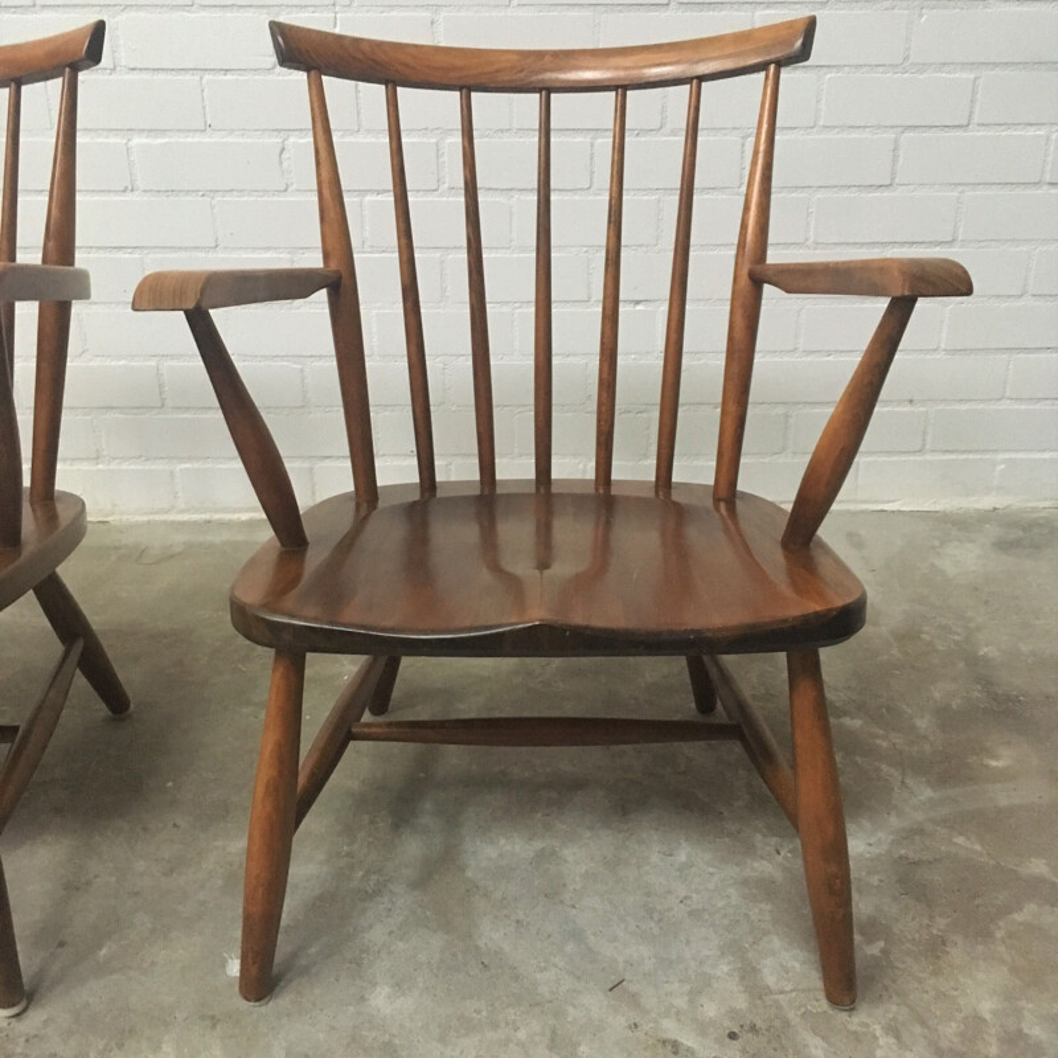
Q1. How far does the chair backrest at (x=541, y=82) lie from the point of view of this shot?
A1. 1.45 m.

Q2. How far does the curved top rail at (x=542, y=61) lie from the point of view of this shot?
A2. 1.45 m.

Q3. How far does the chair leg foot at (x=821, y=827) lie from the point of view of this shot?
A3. 1.20 m.

